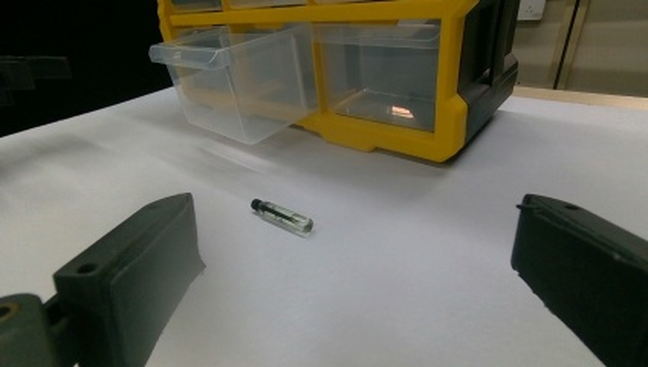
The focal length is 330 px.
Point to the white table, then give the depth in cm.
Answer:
[428,268], 18.0 cm

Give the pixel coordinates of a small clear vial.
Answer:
(281, 214)

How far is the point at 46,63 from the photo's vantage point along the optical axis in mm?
361

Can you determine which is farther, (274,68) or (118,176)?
(118,176)

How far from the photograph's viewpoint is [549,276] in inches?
3.10

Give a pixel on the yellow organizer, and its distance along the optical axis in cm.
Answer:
[382,133], 27.7 cm

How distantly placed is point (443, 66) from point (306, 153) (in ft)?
0.467

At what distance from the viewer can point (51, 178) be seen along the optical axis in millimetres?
328

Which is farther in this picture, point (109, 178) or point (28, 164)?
point (28, 164)

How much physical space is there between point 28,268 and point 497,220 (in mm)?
305

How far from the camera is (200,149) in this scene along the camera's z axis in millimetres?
349

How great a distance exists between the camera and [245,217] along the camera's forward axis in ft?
0.784

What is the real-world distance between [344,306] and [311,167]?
14.6cm

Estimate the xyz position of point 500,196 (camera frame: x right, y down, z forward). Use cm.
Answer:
(12.1, 0.9, 22.5)

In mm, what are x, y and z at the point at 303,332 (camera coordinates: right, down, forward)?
(-10, 71, 157)

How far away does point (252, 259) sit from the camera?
20.2 centimetres

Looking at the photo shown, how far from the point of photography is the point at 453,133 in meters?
0.237

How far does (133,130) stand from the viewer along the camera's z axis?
0.420 metres

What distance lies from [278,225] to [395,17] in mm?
164

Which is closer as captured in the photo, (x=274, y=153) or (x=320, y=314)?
(x=320, y=314)
